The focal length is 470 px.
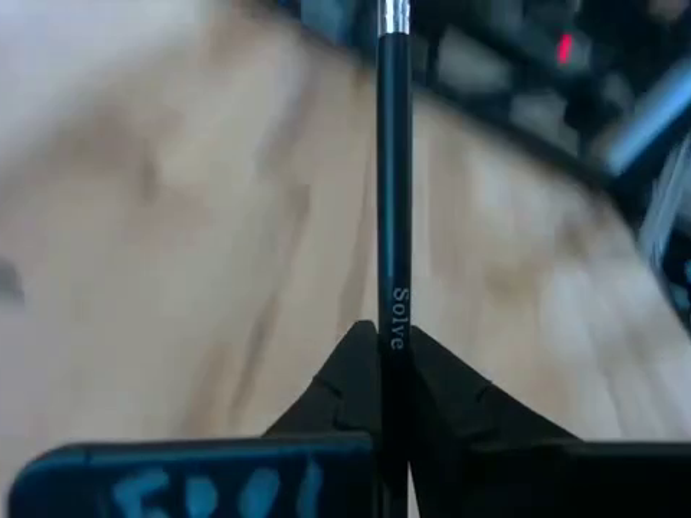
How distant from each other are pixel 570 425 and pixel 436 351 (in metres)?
0.214

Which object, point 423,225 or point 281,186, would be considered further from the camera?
point 423,225

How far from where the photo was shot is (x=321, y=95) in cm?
39.6

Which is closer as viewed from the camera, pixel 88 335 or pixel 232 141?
pixel 88 335

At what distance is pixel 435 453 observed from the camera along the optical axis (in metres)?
0.071

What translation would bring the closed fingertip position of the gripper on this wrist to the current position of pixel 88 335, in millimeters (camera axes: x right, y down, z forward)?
(-105, 8, 60)

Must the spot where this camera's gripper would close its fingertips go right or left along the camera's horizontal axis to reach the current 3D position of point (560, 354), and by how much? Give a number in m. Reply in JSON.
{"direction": "right", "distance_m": 0.129}

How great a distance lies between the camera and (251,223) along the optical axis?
0.817ft

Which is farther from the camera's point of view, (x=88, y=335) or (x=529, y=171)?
(x=529, y=171)

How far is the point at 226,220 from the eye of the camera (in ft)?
0.794

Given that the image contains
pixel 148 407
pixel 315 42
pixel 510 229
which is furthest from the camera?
pixel 315 42

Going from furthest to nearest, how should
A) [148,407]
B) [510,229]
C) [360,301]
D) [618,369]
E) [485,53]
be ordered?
[485,53] > [510,229] > [618,369] > [360,301] > [148,407]

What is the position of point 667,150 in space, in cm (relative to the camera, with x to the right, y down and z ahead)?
(36.8, -12.4, 52.6)

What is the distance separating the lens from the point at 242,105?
1.072 feet

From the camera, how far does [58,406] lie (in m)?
0.149

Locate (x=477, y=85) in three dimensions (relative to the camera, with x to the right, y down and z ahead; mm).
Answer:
(149, -196, 526)

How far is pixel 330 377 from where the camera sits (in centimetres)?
7.6

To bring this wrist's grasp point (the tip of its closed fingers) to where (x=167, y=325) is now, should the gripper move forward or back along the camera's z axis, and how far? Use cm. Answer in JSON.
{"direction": "forward", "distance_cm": 7.7}

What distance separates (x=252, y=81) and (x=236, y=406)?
266mm

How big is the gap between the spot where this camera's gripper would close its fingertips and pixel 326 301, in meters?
0.128

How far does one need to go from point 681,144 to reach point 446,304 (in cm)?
42.3

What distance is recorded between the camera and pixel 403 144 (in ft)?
0.294

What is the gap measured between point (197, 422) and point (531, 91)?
1.636 ft

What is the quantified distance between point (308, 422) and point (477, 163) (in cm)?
42.9

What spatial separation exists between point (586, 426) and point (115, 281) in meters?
0.257

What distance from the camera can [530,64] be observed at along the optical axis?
2.561 ft

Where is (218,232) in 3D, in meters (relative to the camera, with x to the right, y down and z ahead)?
(-0.064, -0.013, 0.234)
